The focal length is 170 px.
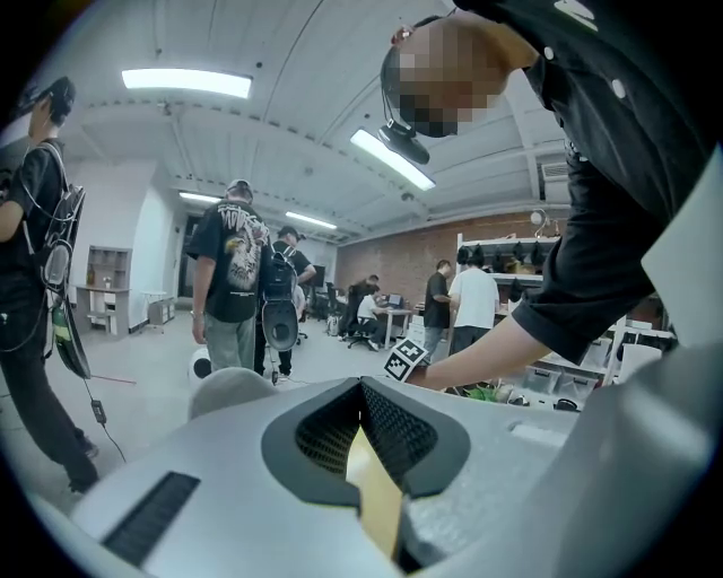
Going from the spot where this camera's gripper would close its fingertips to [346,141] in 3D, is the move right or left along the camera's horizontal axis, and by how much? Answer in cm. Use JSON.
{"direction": "left", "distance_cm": 18.1}

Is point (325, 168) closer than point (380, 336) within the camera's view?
Yes

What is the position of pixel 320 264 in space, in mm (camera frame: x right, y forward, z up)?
(-1348, 5682, 910)

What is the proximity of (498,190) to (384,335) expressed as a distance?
325.5 centimetres

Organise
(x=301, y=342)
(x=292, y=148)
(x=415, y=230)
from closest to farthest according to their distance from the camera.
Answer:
(x=292, y=148), (x=301, y=342), (x=415, y=230)

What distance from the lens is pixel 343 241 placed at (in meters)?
5.690

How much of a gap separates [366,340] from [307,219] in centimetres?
299.0

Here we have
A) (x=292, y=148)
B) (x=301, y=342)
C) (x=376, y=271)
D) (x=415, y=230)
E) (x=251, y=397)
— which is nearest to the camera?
(x=251, y=397)

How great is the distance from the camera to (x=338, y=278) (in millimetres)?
5930

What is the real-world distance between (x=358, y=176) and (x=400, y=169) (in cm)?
82.4

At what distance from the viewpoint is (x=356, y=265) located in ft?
16.945

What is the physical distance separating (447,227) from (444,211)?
380 millimetres

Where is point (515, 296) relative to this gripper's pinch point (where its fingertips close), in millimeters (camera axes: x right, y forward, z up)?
(1758, 1431, -3)

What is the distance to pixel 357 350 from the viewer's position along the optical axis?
296.1cm

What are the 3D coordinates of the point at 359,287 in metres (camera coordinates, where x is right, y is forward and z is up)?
(-0.002, 3.291, 0.079)

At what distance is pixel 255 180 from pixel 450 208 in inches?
150.36

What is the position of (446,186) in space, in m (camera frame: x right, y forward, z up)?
(1.435, 2.384, 1.733)

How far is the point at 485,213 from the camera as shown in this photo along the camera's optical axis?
2322 millimetres

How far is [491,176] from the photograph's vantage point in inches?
71.73

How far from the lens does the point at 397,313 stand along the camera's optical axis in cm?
313.5

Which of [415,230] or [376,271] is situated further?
[376,271]

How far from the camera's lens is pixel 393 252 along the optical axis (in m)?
4.026

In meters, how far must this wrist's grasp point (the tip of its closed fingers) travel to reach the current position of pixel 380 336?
3.062

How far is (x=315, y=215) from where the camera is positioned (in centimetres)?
401.4

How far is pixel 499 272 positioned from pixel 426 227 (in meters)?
1.964

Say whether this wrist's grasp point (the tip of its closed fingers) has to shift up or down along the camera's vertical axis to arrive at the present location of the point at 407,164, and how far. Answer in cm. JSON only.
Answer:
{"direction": "up", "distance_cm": 146.8}

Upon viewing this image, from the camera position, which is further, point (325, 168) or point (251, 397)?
point (325, 168)
